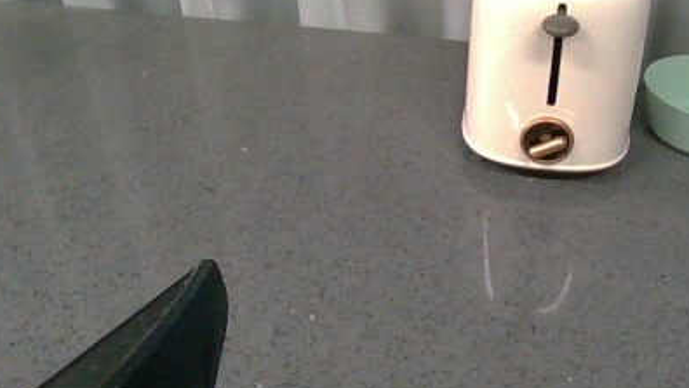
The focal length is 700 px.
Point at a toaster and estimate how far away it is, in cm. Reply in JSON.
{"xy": [561, 20], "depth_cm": 45.5}
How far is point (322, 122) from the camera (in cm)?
62.4
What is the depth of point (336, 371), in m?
0.387
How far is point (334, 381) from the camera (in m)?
0.381
